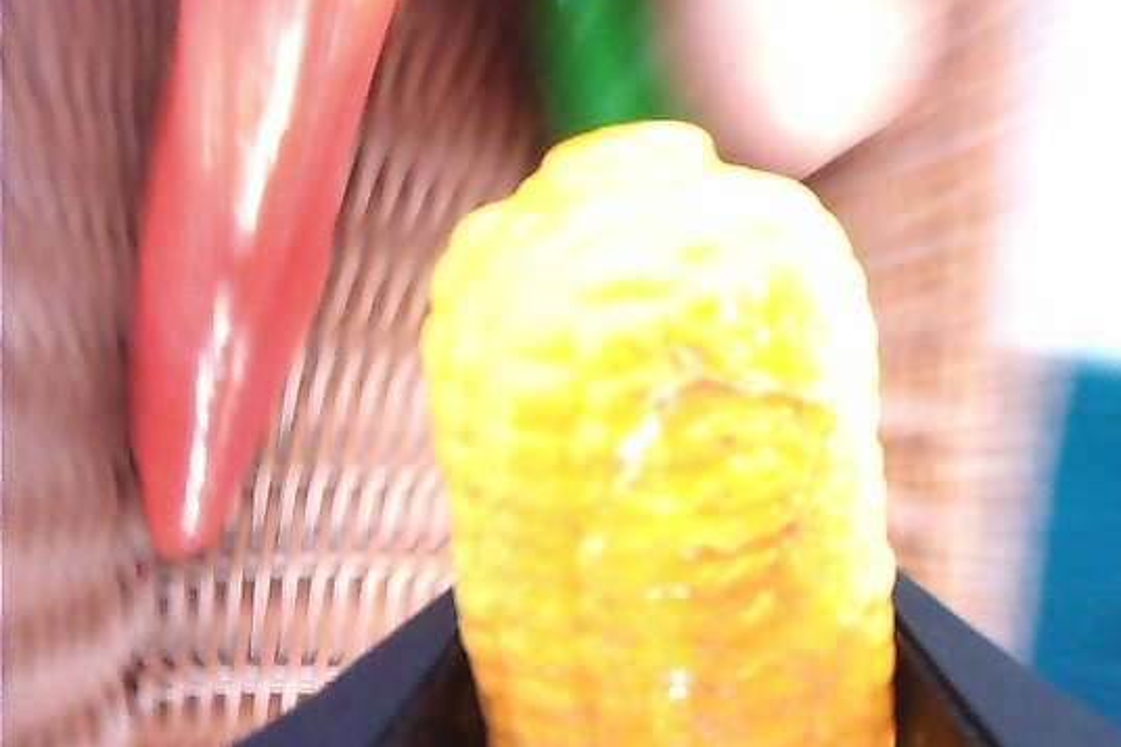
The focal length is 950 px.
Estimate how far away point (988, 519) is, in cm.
20.1
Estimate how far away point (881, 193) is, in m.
0.219
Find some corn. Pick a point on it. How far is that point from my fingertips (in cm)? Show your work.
Where the fingertips would meet: pixel (692, 576), depth: about 12.3 cm
Corn: pixel (666, 517), depth: about 7.8 cm
Ahead = object depth - fingertip depth = 7.8 - 12.3 = -4.5 cm
Right of the fingertips: about -0.3 cm
Down from the fingertips: about -1.6 cm
Total distance = sqrt(ahead^2 + right^2 + down^2) = sqrt((-4.5)^2 + (-0.3)^2 + (-1.6)^2) = 4.8 cm
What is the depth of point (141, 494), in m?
0.191
